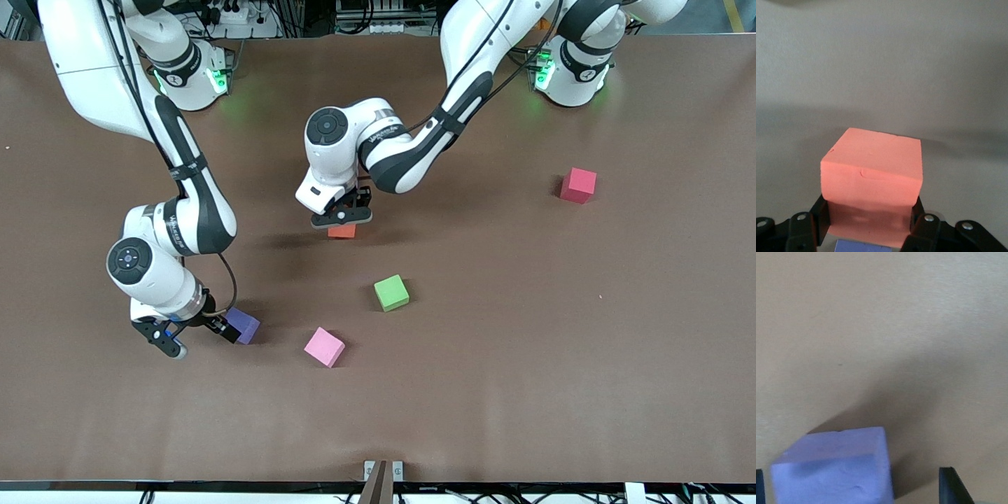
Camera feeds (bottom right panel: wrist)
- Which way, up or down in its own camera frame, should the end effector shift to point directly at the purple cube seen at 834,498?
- Down, in its own frame.
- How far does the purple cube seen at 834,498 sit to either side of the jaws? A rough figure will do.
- Roughly 1cm left.
